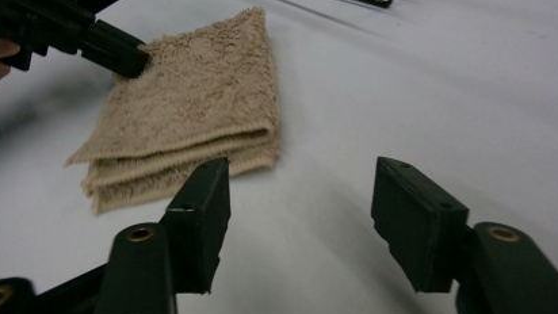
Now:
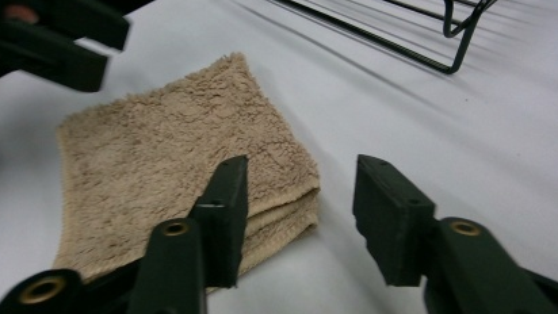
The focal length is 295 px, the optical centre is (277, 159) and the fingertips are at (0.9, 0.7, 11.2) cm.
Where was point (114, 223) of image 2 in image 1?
[126, 131]
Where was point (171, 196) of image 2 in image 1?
[168, 120]
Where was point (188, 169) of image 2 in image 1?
[186, 101]
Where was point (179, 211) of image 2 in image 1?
[169, 131]
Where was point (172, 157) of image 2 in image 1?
[178, 90]
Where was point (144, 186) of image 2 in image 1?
[153, 108]
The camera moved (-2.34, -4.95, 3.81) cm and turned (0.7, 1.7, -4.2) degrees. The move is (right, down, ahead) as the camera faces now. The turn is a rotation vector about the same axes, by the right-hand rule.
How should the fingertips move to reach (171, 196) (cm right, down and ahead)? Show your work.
Same point in image 1: (168, 120)
Lens distortion: small
Without the rotation = (168, 120) rotated by (-0.7, -1.7, 4.2) degrees = (161, 115)
Disparity in y = 115 - 196 = -81 px
Pixels from centre = 115 - 159 = -44 px
Depth = (focal length * move down - pixels from centre * move ahead) / disparity = (295 * (-4.95) - (-44) * 3.81) / (-81) = (-1460.25 - (-167.64)) / (-81) = -1292.61 / (-81) = 16.0 cm
Right of the camera = (x - centre x) * depth / focal length = (171 - 277) * 16.0 / 295 = -5.7 cm
Down from the camera = (y - centre y) * depth / focal length = (196 - 159) * 16.0 / 295 = 2.0 cm
Offset = (right, down, depth) - fingertips = (-5.7, 2.0, 16.0) - (0.9, 0.7, 11.2) = (-6.6, 1.3, 4.8) cm
Between the fingers? no
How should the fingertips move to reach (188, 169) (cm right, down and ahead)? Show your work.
Same point in image 1: (186, 101)
Lens distortion: small
Without the rotation = (186, 101) rotated by (-0.7, -1.7, 4.2) degrees = (181, 97)
Disparity in y = 97 - 169 = -72 px
Pixels from centre = 97 - 159 = -62 px
Depth = (focal length * move down - pixels from centre * move ahead) / disparity = (295 * (-4.95) - (-62) * 3.81) / (-72) = (-1460.25 - (-236.22)) / (-72) = -1224.03 / (-72) = 17.0 cm
Right of the camera = (x - centre x) * depth / focal length = (188 - 277) * 17.0 / 295 = -5.1 cm
Down from the camera = (y - centre y) * depth / focal length = (169 - 159) * 17.0 / 295 = 0.6 cm
Offset = (right, down, depth) - fingertips = (-5.1, 0.6, 17.0) - (0.9, 0.7, 11.2) = (-6.0, -0.1, 5.8) cm
Between the fingers? no
